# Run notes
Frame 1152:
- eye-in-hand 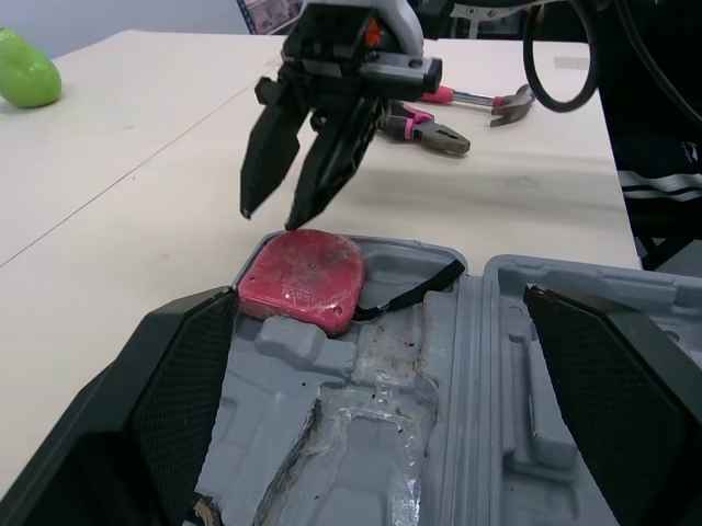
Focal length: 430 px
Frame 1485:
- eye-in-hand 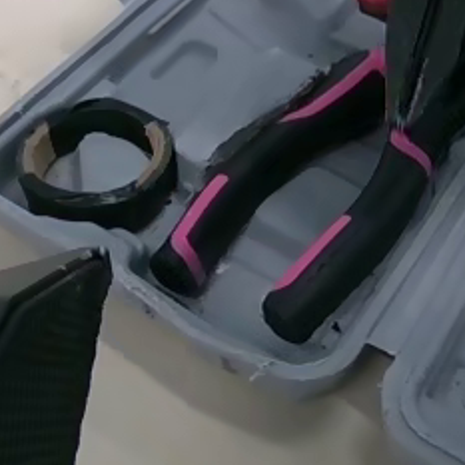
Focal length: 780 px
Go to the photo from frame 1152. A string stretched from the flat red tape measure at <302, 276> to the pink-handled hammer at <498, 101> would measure 30 cm.
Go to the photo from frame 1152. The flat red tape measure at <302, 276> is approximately 6 cm in width.
